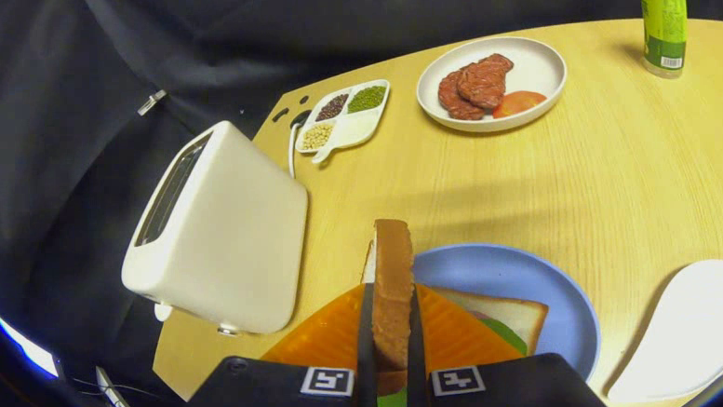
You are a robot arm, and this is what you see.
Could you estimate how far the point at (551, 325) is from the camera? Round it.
17 cm.
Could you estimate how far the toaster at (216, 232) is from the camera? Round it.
25 cm.
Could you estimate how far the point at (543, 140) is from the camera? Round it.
27 cm.
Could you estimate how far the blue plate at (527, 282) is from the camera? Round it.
20 cm.
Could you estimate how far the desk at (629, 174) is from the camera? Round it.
20 cm.
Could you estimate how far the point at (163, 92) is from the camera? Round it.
77 cm.
